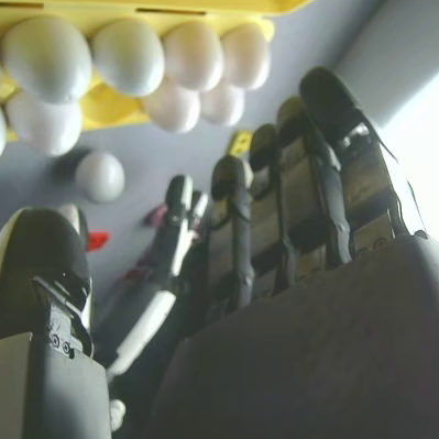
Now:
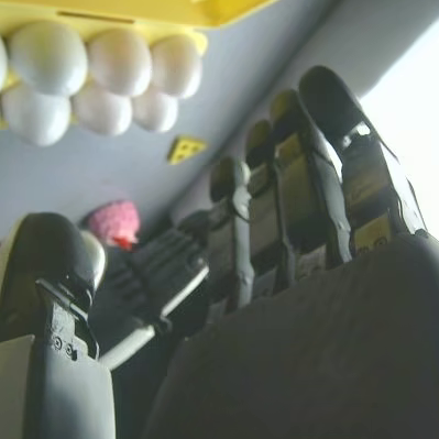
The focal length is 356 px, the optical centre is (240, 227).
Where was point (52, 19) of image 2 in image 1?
[131, 16]
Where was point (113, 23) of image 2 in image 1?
[186, 16]
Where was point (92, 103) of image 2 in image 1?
[164, 101]
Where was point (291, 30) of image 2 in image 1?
[354, 10]
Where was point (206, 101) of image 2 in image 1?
[265, 92]
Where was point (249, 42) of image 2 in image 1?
[311, 26]
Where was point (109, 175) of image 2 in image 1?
[170, 172]
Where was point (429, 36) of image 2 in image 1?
out of view
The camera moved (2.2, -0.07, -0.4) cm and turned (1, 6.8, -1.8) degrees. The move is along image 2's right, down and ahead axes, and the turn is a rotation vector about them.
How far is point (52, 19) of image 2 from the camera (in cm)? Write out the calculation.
Match in image 1: (131, 16)
Lens distortion: small
With the camera's turn undone = (131, 16) rotated by (-1, -6.8, 1.8) degrees = (91, 11)
Shift in x = 91 - 52 = 39 px
Pixels from centre = 91 - 240 = -149 px
Depth = (focal length · move right - pixels from centre · move ahead) / shift = (356 · 2.2 - (-149) · (-0.4)) / 39 = (783.2 - 59.6) / 39 = 723.6 / 39 = 18.6 cm
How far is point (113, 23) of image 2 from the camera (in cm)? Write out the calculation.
Match in image 1: (186, 16)
Lens distortion: small
With the camera's turn undone = (186, 16) rotated by (-1, -6.8, 1.8) degrees = (149, 17)
Shift in x = 149 - 113 = 36 px
Pixels from centre = 149 - 240 = -91 px
Depth = (focal length · move right - pixels from centre · move ahead) / shift = (356 · 2.2 - (-91) · (-0.4)) / 36 = (783.2 - 36.4) / 36 = 746.8 / 36 = 20.7 cm
